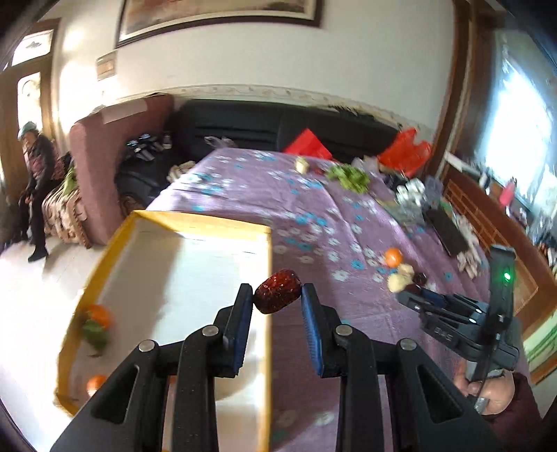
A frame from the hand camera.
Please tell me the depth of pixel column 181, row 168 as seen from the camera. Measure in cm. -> 114.0 centimetres
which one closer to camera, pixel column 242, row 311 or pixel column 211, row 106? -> pixel column 242, row 311
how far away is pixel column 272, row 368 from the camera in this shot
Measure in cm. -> 20.2 centimetres
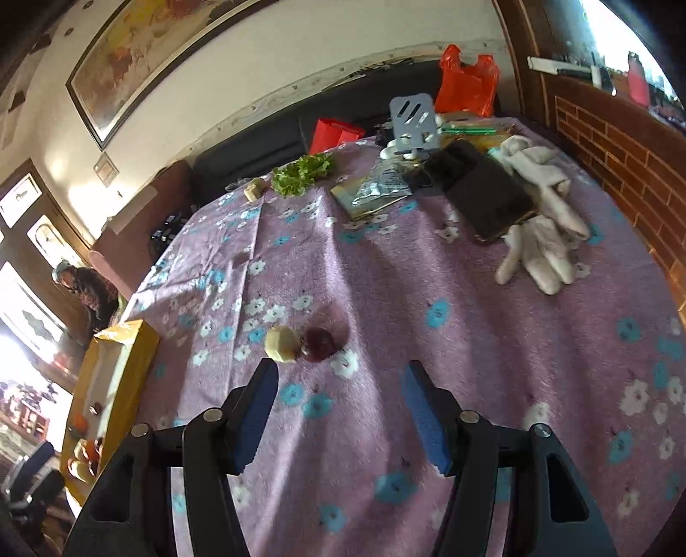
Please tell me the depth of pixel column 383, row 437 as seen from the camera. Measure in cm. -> 15.1 centimetres
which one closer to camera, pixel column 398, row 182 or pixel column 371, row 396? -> pixel column 371, row 396
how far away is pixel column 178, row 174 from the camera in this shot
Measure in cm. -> 145.7 centimetres
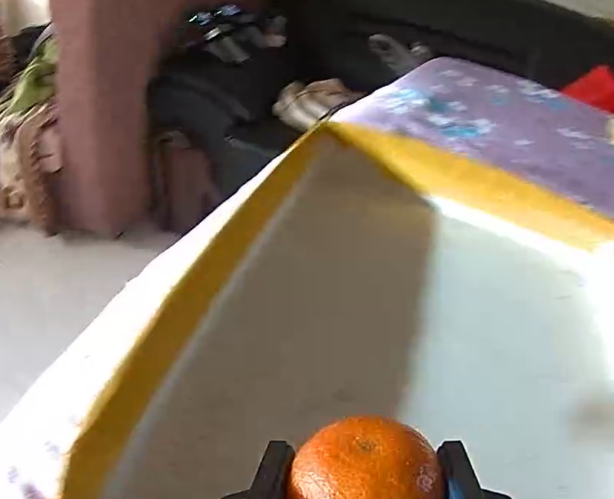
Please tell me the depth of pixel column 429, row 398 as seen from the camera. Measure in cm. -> 20.3 centimetres
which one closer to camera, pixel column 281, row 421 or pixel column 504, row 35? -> pixel column 281, row 421
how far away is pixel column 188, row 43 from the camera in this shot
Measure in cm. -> 124.4 centimetres
